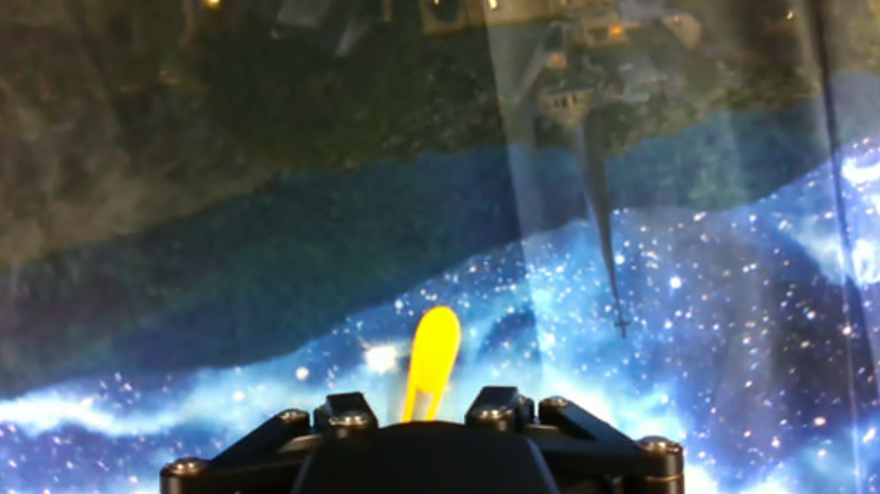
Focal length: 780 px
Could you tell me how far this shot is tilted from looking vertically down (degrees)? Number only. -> 7
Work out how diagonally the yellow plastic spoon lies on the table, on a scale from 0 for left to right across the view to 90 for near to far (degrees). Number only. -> 81
